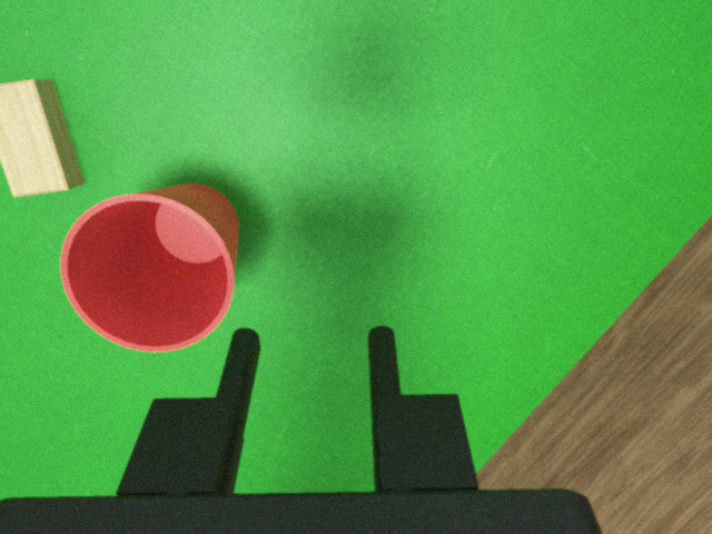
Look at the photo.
<question>Please give distance of the block at 36,139 from the cup at 154,266. (in cm) Leave out the unit.</question>
<answer>9.7</answer>
<question>what depth is pixel 603,179 at
(in cm) Leave out the unit.</question>
<answer>35.0</answer>
<question>Pixel 638,53 is how far from pixel 428,251? (in cm) Leave out the unit.</question>
<answer>18.5</answer>
<question>So how far away from us is the cup at 154,266 in this picture? (in cm) Leave out the unit.</question>
<answer>31.6</answer>
